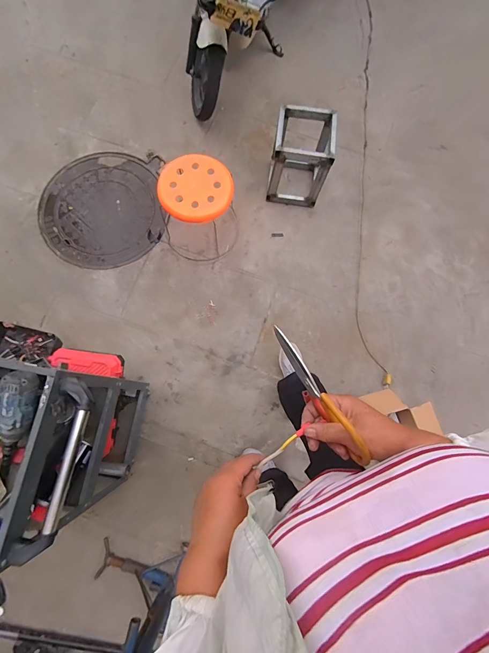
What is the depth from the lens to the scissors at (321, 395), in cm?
41.0
